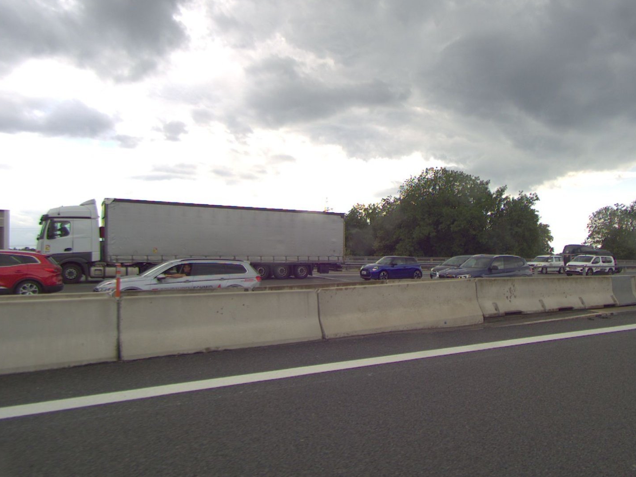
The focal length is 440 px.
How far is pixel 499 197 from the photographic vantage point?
7908 centimetres

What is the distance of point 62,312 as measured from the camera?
5.59m

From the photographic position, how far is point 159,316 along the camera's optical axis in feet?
20.2

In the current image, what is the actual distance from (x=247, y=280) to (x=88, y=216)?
1206 centimetres

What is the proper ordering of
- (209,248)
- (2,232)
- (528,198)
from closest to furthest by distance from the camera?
(209,248) → (2,232) → (528,198)

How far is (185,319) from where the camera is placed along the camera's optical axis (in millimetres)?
6298

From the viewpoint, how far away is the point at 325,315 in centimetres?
751

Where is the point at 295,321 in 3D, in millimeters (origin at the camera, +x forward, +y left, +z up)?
(7180, 369, -1309)

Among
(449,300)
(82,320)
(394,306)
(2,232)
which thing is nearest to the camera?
(82,320)

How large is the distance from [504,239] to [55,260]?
7551cm

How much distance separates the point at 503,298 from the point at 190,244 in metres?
17.3

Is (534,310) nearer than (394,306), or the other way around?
(394,306)

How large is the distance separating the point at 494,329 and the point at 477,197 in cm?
7515

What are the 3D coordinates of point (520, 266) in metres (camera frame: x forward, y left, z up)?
(18.71, -8.74, -1.16)

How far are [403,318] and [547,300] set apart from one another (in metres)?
4.64

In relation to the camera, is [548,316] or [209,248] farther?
[209,248]

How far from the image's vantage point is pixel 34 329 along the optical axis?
539 cm

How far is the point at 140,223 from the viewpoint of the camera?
22041 mm

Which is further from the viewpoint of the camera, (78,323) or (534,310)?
(534,310)

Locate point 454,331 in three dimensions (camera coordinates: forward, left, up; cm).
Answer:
(794, -249, -163)

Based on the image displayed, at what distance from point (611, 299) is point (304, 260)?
1701 cm

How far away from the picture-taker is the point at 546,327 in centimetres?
813

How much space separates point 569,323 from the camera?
8676 mm
